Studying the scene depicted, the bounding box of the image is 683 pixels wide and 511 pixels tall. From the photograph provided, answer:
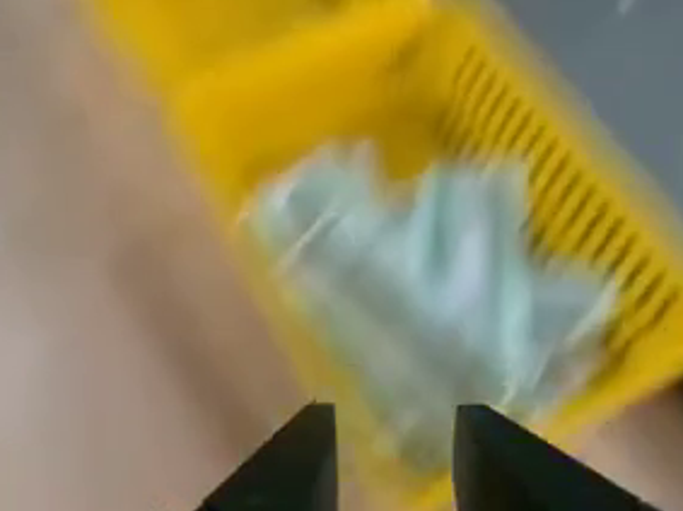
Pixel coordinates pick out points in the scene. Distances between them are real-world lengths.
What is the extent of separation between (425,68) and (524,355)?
123mm

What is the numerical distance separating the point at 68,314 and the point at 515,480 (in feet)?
0.749

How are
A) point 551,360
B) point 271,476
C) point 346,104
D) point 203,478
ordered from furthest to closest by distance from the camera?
1. point 346,104
2. point 203,478
3. point 551,360
4. point 271,476

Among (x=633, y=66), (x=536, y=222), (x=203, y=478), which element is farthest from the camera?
(x=633, y=66)

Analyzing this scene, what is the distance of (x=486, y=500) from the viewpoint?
90 mm

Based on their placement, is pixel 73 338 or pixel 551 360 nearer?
pixel 551 360

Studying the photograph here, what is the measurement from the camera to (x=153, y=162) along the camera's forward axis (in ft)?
1.024

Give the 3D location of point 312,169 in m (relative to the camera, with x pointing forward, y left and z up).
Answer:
(0.267, 0.010, 0.029)

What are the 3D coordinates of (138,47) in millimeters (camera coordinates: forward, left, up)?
(273, 70, 72)

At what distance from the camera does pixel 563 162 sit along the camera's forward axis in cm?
25.9

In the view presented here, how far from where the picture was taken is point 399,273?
245mm

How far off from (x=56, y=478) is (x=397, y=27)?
7.50 inches

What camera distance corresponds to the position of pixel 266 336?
0.276m

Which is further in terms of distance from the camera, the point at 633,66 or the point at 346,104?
the point at 633,66

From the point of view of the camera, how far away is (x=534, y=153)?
10.52 inches

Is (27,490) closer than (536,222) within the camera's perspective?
Yes

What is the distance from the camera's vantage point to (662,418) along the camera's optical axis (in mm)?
262

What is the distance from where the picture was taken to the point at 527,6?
150.8cm

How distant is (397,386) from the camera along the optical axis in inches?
8.59

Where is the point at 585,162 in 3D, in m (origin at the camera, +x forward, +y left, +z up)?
(0.252, -0.077, 0.029)

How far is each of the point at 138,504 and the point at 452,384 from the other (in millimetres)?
107

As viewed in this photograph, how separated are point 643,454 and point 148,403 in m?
0.166

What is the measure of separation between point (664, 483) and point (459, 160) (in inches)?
5.31
